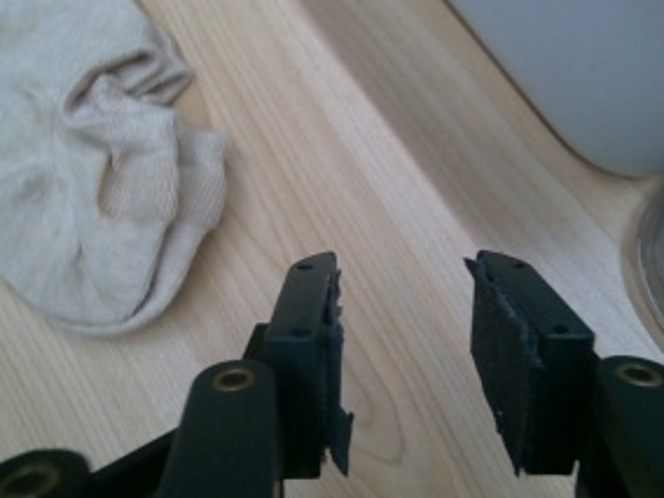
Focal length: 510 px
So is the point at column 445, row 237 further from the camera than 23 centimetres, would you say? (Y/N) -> N
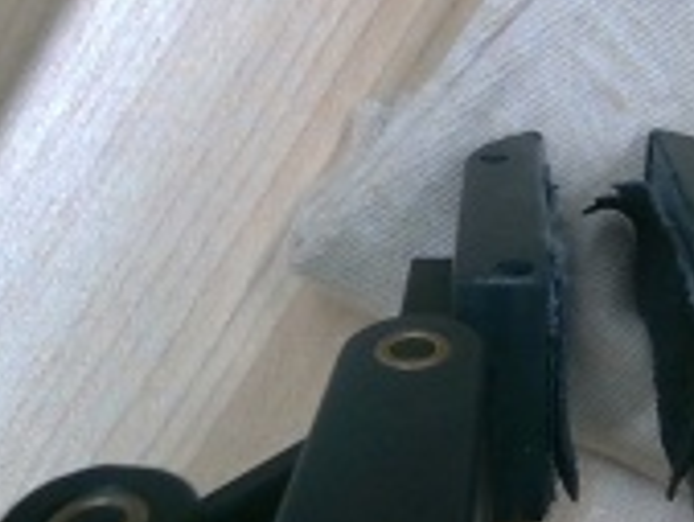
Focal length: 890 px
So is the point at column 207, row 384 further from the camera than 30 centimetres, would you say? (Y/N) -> N
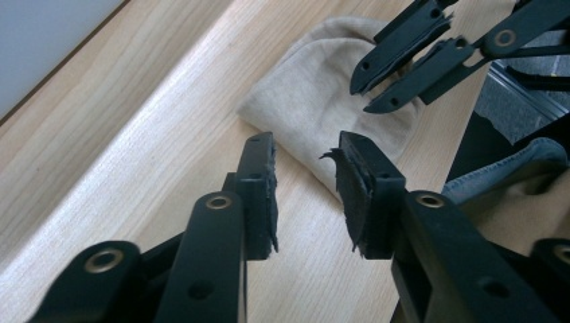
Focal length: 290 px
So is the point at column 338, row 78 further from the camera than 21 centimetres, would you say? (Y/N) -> N
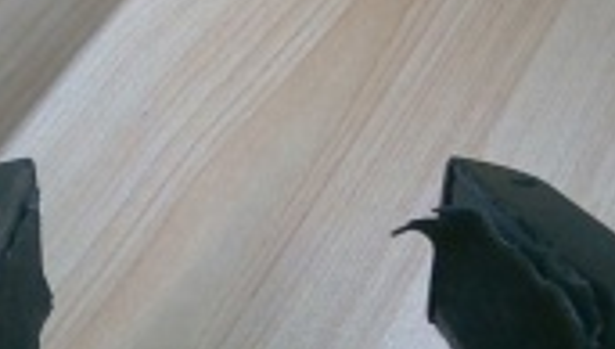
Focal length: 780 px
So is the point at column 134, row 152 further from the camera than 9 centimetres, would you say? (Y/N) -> Y
